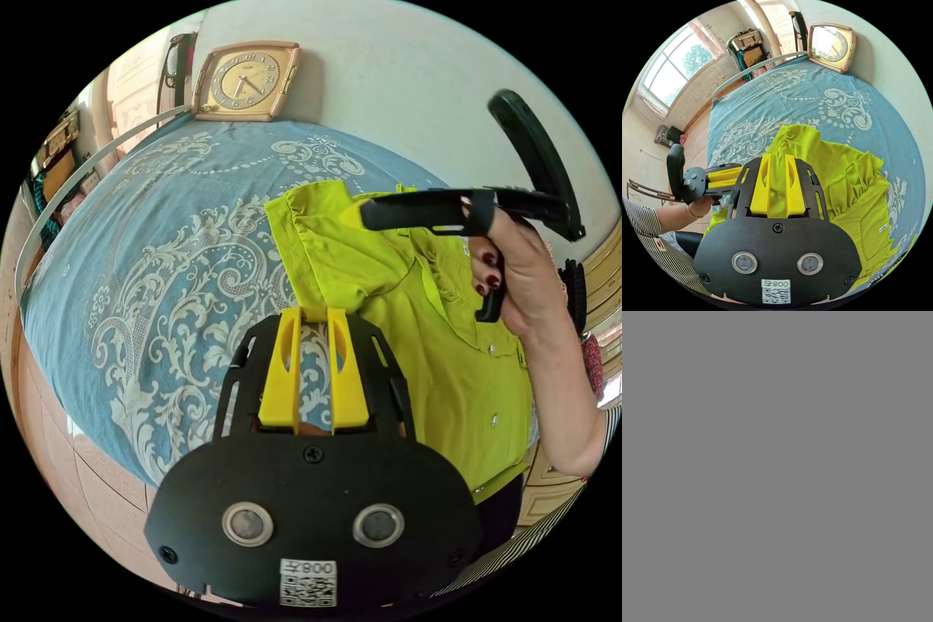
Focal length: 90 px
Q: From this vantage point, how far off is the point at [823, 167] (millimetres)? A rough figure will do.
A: 244
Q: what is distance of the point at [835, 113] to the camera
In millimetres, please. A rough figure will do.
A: 307
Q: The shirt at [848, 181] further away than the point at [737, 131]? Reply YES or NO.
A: NO
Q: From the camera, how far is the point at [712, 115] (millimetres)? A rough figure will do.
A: 581
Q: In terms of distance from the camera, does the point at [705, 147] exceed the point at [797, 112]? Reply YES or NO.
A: YES
